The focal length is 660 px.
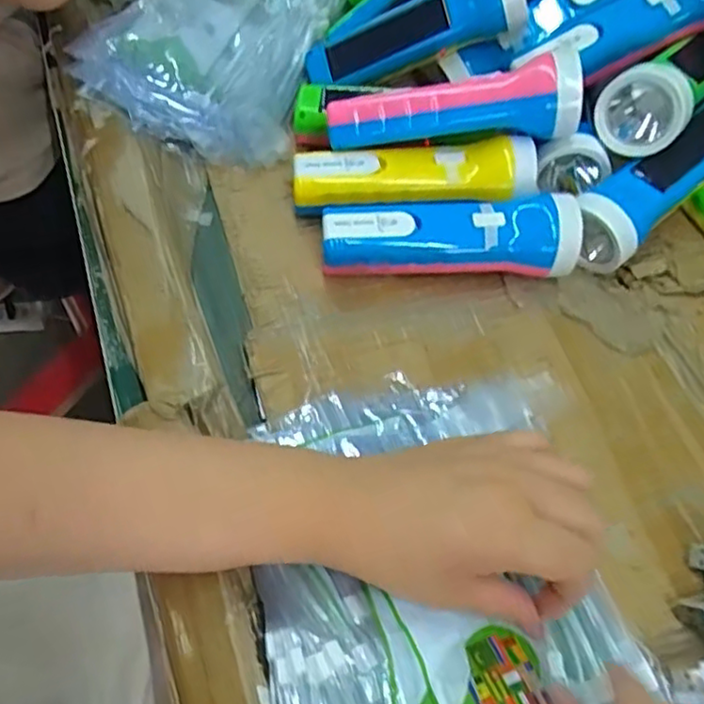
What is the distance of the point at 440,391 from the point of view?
0.399 metres

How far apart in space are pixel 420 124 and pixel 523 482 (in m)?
0.260

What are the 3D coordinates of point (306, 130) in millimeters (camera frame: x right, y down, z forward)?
(-37, -166, 503)

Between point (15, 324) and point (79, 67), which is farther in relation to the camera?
point (15, 324)

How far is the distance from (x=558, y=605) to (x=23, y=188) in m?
0.580

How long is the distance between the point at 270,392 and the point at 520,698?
0.199 meters

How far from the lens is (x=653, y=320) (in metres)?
0.461

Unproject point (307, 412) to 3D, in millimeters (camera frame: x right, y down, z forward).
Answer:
(-26, 34, 368)

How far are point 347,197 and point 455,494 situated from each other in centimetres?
24.0

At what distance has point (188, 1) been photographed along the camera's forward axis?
1.841 ft

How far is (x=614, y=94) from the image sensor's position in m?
0.455

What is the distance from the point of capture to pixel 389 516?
0.953 feet

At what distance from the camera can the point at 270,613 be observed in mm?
309

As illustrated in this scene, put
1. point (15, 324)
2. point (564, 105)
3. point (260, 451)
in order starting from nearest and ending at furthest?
point (260, 451), point (564, 105), point (15, 324)

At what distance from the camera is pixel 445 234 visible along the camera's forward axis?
17.05 inches

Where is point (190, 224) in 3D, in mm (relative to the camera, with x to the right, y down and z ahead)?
(-117, -91, 464)

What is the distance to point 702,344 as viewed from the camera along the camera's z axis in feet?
1.513

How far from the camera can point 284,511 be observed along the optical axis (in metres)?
0.298

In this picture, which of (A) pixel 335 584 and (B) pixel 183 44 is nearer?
(A) pixel 335 584

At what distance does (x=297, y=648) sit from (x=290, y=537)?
0.047 m

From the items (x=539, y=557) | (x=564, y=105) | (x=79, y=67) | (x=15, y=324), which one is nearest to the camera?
(x=539, y=557)

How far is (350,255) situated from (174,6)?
0.300 m
